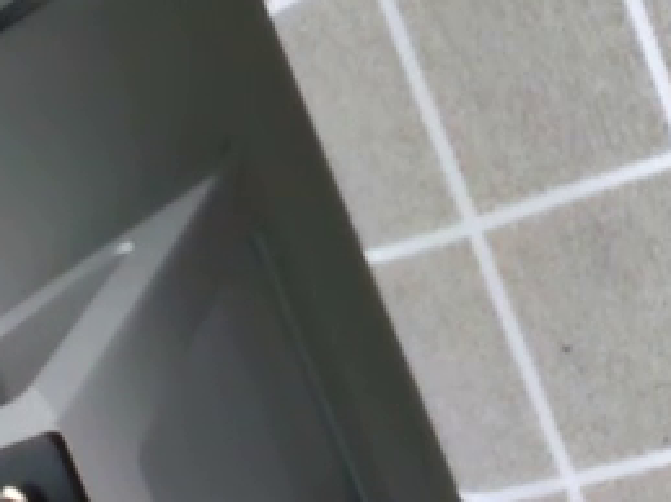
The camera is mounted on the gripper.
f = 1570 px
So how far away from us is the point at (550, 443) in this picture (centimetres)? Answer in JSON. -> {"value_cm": 21.3}
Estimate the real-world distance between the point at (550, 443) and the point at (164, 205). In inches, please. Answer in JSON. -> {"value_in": 6.4}
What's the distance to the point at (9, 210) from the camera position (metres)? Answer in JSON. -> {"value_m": 0.322}
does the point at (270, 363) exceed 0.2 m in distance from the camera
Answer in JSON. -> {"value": true}
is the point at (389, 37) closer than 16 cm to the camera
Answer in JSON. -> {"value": false}
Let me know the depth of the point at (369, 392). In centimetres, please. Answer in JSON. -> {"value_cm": 38.9}
